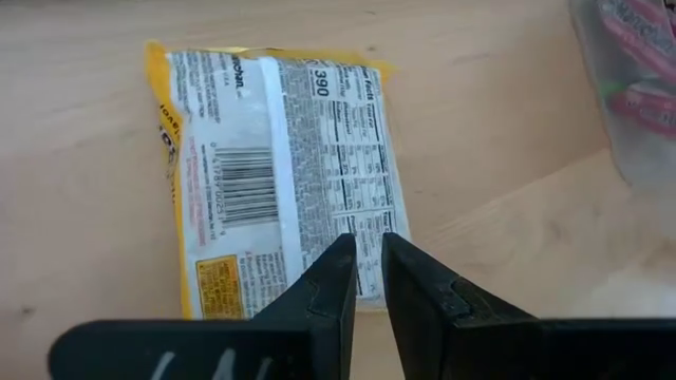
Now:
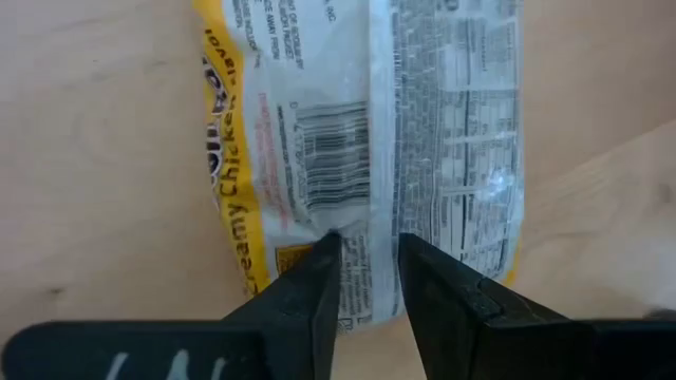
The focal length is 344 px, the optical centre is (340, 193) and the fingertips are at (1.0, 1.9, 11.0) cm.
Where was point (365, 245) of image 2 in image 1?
[279, 260]
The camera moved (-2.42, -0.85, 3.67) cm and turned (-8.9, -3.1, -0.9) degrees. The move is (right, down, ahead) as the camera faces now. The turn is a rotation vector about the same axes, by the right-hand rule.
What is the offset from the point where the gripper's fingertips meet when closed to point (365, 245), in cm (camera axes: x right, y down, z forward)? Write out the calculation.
In image 1: (279, 260)
Lens distortion: small
Without the rotation = (279, 260) rotated by (8.9, 3.1, 0.9) degrees = (298, 205)
Shift in x = 298 − 365 = -67 px
Pixels from centre = 298 − 340 = -42 px
Depth = (focal length × move right − pixels from centre × move ahead) ÷ shift = (344 × (-2.42) − (-42) × 3.67) ÷ (-67) = (-832.48 − (-154.14)) ÷ (-67) = -678.34 ÷ (-67) = 10.1 cm
Right of the camera = (x − centre x) × depth ÷ focal length = (365 − 340) × 10.1 ÷ 344 = 0.7 cm
Down from the camera = (y − centre y) × depth ÷ focal length = (245 − 193) × 10.1 ÷ 344 = 1.5 cm
From the fingertips = (right, down, depth) − fingertips = (0.7, 1.5, 10.1) − (1.0, 1.9, 11.0) = (-0.3, -0.4, -0.9) cm
Between the fingers? yes
